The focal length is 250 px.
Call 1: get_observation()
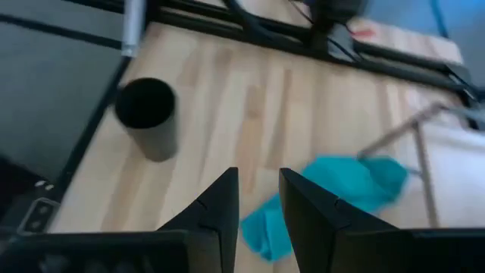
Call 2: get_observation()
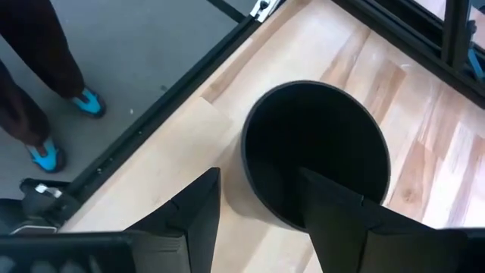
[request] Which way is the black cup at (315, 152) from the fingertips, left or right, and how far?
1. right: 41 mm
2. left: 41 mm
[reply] 1
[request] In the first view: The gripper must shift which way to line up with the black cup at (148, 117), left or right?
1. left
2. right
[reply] 1
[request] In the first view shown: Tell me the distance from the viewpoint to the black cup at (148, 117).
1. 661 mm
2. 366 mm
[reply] 2
